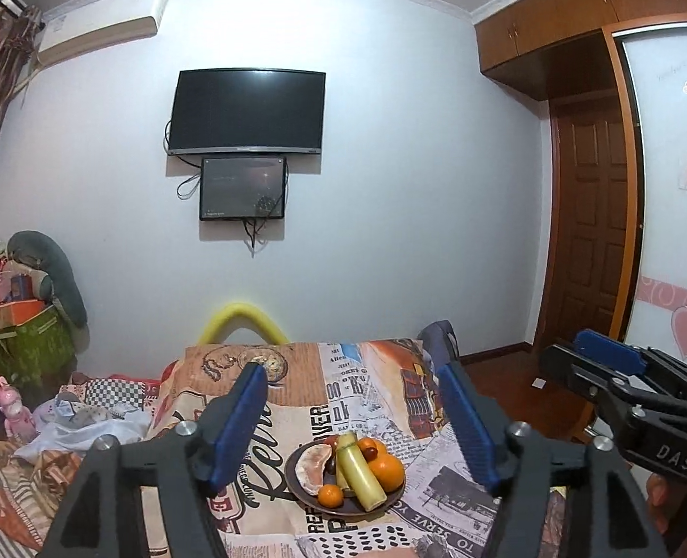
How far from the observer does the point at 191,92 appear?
3.605 feet

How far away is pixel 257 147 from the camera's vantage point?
49.46 inches

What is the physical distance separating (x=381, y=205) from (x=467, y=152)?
2.247ft

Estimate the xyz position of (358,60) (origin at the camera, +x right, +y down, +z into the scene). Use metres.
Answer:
(0.070, -1.181, 1.351)

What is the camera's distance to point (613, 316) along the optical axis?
914 millimetres

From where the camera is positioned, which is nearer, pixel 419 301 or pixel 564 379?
pixel 564 379

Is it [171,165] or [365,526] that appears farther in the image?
[171,165]

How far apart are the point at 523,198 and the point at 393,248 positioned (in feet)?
3.65

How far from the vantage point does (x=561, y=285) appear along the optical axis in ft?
5.91

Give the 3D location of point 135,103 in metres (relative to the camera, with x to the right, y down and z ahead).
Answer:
(-1.040, -0.874, 1.072)

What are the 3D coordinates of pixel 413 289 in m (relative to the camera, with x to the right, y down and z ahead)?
(0.401, 0.060, 1.725)

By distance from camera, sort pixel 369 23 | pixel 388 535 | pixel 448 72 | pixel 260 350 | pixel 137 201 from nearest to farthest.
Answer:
pixel 388 535 → pixel 260 350 → pixel 137 201 → pixel 369 23 → pixel 448 72

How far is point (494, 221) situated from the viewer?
5.942ft

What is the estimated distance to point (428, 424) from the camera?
567 mm

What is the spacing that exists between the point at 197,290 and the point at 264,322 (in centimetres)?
36.8

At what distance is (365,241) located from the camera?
1576mm

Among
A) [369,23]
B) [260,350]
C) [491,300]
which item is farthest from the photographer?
[491,300]

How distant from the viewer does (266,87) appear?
47.37 inches

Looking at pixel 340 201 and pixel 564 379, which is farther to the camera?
pixel 340 201

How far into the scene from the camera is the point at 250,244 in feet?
4.63

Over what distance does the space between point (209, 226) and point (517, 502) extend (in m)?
1.48

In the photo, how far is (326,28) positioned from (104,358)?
2.15 meters

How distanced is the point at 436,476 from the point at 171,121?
1.57 m
